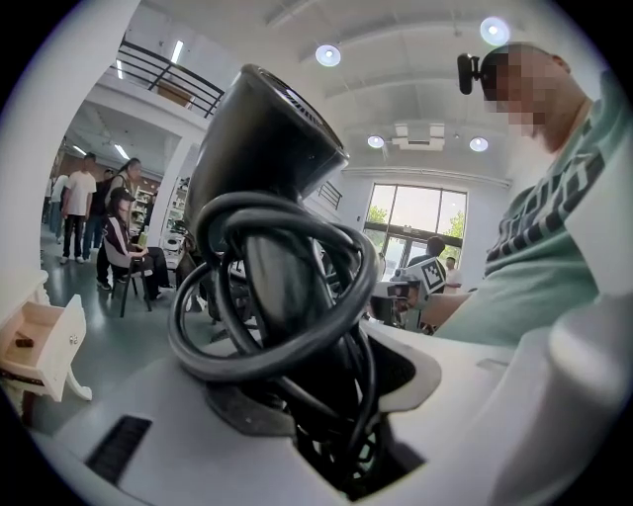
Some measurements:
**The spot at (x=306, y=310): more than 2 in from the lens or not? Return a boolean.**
true

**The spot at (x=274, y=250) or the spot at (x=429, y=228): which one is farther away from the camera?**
the spot at (x=429, y=228)

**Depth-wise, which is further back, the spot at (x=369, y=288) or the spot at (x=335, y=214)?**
the spot at (x=335, y=214)

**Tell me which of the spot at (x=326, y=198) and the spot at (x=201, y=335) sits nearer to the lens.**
the spot at (x=201, y=335)

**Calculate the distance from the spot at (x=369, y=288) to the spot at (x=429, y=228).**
about 226.1 in

